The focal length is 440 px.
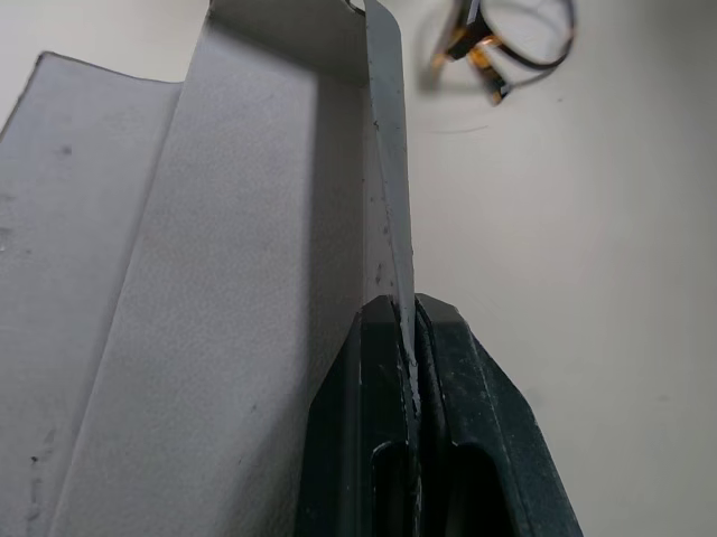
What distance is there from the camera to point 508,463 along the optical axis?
2.24 inches

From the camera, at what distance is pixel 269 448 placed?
9.1cm

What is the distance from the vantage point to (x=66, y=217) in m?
0.11

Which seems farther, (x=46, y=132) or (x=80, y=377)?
(x=46, y=132)

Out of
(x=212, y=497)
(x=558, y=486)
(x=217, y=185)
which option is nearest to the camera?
(x=558, y=486)

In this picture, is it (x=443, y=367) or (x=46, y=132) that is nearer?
(x=443, y=367)

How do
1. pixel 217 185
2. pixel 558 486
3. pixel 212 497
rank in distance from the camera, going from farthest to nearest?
pixel 217 185
pixel 212 497
pixel 558 486

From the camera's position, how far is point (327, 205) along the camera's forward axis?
0.399 feet

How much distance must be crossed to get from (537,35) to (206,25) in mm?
120

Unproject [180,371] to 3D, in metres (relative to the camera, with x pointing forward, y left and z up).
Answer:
(0.099, 0.040, -0.023)

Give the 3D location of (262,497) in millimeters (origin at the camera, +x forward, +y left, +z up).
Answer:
(85, 19, -44)

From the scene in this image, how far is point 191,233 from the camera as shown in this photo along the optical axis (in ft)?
0.37

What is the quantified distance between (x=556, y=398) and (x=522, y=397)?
0.05 metres

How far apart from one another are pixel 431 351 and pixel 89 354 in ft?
0.27

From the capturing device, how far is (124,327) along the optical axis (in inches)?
4.21

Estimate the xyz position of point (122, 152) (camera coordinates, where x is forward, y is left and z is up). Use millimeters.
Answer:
(126, 68, 34)

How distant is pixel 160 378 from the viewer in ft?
0.32

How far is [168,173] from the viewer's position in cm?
11.9

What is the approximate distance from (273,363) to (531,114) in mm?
118

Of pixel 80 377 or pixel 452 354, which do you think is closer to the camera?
pixel 452 354

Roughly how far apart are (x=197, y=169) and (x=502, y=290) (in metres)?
0.09

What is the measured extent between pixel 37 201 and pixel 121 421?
0.219ft

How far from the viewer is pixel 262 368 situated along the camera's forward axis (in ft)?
0.33
